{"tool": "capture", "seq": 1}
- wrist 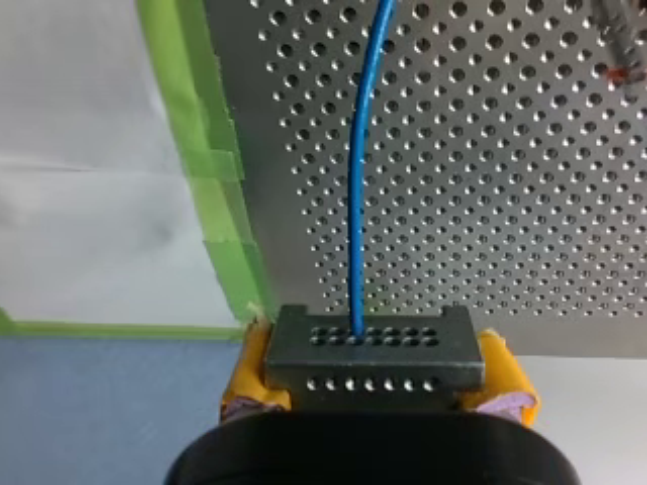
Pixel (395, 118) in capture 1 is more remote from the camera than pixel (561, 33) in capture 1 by 56 mm.
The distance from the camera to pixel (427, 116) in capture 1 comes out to 379 mm.
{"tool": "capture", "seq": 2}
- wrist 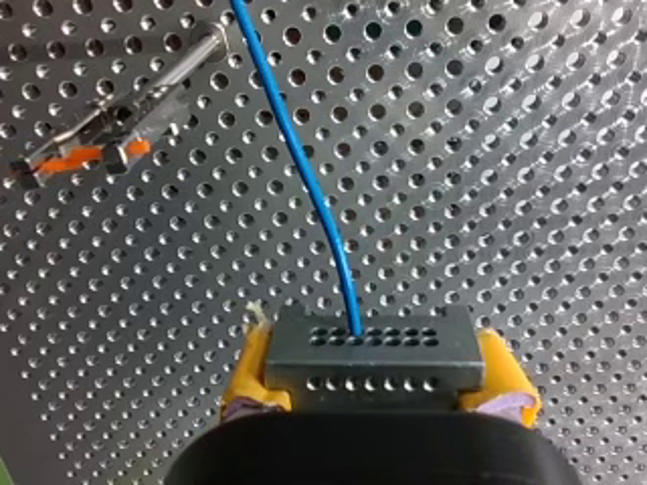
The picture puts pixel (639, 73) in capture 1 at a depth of 337 mm.
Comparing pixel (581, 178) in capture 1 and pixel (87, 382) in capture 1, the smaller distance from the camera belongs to pixel (581, 178) in capture 1.
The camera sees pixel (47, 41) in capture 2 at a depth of 319 mm.
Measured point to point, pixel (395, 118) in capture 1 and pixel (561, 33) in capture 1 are 107 mm apart.
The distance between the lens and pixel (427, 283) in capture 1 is 496 mm.
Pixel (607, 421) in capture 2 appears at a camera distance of 416 mm.
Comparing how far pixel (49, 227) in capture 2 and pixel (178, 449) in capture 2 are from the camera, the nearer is pixel (49, 227) in capture 2.
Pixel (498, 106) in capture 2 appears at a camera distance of 316 mm.
